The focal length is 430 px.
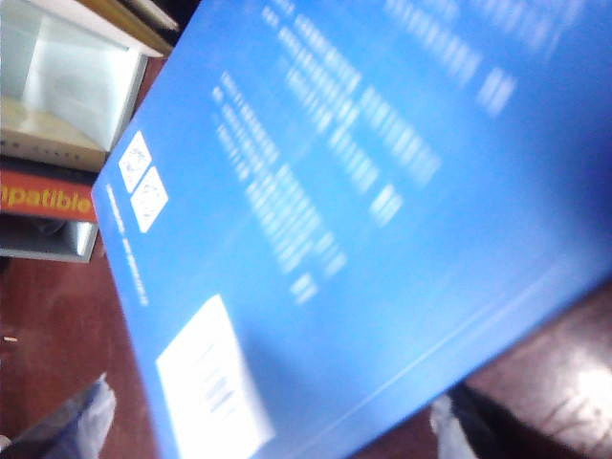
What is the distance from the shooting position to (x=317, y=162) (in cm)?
12.6

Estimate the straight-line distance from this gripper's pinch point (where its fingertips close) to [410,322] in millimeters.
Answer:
36

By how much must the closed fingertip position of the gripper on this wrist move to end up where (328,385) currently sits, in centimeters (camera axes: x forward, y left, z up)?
(1.7, -1.3, -0.2)

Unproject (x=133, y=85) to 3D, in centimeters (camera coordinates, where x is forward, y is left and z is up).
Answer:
(23.5, 9.7, 7.8)

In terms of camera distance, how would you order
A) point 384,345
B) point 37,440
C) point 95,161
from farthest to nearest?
point 95,161
point 384,345
point 37,440

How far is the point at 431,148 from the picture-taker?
0.104 m

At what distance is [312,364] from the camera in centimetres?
11.6

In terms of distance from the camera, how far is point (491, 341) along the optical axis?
0.090 metres

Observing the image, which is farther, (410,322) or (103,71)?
(103,71)

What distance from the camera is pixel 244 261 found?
13.9cm

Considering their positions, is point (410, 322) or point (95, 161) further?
point (95, 161)

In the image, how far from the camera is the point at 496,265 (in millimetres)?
91

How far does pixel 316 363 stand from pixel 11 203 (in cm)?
18.2

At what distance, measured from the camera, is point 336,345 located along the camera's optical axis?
0.369 feet

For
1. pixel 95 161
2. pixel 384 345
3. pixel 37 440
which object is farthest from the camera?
pixel 95 161

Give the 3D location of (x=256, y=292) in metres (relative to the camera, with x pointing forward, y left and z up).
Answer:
(0.133, 0.018, -0.019)

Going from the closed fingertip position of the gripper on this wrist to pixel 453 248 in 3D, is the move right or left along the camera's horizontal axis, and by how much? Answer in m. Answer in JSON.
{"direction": "right", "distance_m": 0.040}

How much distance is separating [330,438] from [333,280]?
40 mm

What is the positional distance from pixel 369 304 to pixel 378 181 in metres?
0.032

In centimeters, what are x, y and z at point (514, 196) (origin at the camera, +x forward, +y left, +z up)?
(9.1, -4.2, 0.7)

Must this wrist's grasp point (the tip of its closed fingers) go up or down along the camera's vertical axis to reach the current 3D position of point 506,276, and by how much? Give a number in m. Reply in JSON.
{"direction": "up", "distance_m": 0.028}

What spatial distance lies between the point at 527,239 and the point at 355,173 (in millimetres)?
47

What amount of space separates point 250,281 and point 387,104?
6.7cm

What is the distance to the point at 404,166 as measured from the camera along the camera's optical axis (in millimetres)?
108

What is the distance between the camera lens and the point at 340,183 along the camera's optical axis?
0.393 ft

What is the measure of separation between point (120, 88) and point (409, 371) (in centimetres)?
22.1
